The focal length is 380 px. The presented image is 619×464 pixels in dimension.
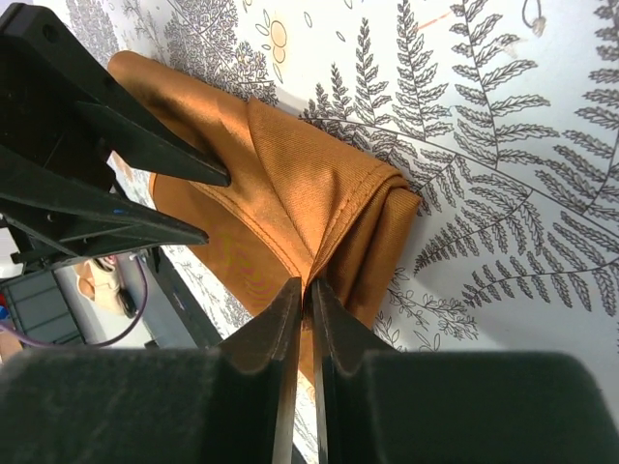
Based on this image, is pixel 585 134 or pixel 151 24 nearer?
pixel 585 134

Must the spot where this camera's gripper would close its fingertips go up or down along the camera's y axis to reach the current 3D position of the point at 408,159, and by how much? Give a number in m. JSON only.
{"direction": "up", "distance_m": 0.045}

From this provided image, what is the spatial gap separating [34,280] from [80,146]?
9.140ft

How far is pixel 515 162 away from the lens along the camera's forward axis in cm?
10.3

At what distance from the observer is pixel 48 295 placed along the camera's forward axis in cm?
241.2

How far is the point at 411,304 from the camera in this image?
157mm

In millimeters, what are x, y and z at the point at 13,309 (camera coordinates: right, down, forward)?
(-1824, 452, 2307)

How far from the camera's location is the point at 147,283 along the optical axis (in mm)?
660

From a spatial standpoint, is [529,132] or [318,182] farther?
[318,182]

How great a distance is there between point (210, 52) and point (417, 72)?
0.14 metres

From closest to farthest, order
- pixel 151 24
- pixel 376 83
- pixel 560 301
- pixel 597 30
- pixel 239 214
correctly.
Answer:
pixel 597 30, pixel 560 301, pixel 376 83, pixel 239 214, pixel 151 24

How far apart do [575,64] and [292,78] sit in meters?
0.11

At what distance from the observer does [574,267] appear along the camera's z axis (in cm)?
10.1

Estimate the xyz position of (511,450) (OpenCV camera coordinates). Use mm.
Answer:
(16, 17, 29)

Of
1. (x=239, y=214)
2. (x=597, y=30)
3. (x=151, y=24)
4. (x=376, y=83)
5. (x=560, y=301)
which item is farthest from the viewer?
(x=151, y=24)

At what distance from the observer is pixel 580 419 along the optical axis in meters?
0.03

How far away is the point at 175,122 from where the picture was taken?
0.762 ft

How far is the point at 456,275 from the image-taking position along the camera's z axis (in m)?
0.13

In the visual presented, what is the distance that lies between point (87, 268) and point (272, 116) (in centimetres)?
97.4

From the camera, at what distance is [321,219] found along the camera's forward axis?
14.5cm

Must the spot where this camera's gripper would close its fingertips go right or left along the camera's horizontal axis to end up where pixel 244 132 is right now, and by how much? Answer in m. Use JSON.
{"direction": "left", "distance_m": 0.029}

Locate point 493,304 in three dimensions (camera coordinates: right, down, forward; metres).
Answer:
(0.061, 0.023, 0.126)

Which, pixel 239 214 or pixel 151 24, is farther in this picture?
pixel 151 24

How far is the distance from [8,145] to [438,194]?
194mm

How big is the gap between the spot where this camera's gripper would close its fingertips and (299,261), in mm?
35

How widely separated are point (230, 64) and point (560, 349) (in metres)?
0.19

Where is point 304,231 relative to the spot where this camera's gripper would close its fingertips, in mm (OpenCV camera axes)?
(-1, -21, 7)
